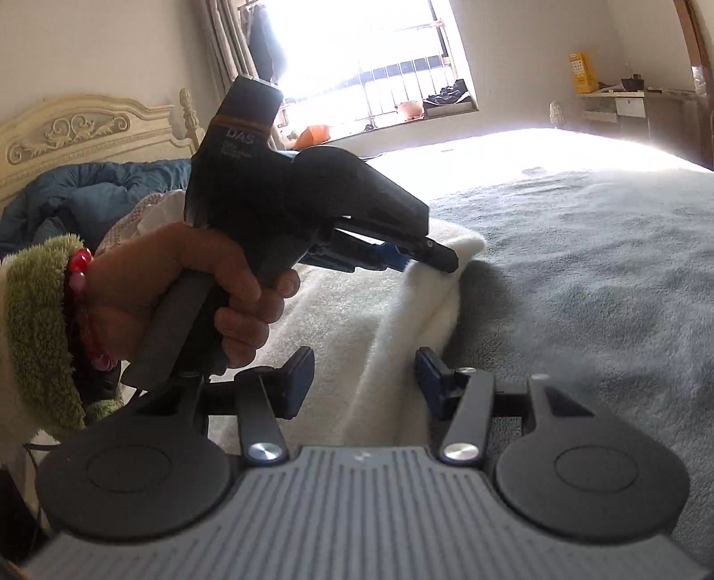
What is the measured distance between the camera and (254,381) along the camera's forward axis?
0.286ft

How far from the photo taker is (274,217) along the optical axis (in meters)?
0.177

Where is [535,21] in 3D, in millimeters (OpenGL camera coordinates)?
(1161, 1685, -1497)

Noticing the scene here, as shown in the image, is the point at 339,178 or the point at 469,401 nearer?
the point at 469,401

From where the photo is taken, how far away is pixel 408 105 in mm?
2404

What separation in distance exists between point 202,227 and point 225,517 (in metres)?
0.163

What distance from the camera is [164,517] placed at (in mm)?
37

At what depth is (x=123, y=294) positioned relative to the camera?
152 millimetres

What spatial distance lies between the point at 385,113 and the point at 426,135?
32.16 inches

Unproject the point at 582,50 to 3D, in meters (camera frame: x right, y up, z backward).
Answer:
(1.483, 1.502, -1.466)

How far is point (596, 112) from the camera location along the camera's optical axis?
1.444 meters

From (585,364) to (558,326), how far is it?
0.135 ft

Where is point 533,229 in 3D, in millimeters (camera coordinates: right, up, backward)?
(198, 52, -344)

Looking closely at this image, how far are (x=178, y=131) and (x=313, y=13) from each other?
1.671 meters

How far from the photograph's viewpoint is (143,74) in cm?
142.1

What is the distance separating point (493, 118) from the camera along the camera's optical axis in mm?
1924

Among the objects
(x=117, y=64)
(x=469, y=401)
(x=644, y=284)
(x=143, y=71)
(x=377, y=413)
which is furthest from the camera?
(x=143, y=71)

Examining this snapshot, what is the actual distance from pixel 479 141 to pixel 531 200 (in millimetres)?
940

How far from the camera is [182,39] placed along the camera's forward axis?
5.618 feet

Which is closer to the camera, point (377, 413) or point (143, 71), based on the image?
point (377, 413)

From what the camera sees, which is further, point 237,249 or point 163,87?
point 163,87

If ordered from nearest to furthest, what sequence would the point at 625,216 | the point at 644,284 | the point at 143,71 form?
the point at 644,284 → the point at 625,216 → the point at 143,71

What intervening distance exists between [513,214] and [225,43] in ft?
8.037
